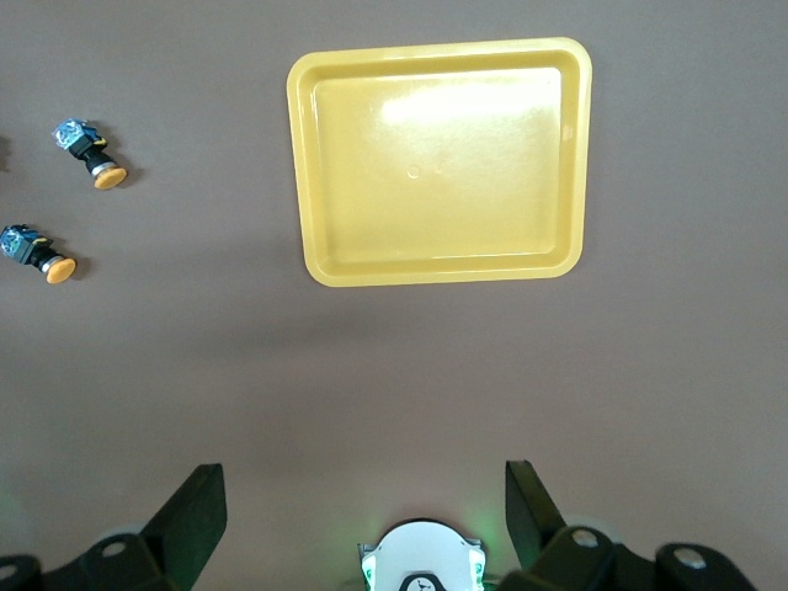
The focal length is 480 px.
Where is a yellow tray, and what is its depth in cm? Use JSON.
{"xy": [438, 153], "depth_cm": 56.5}
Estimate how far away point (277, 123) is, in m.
0.559
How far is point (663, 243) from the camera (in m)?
0.585
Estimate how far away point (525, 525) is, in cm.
12.6
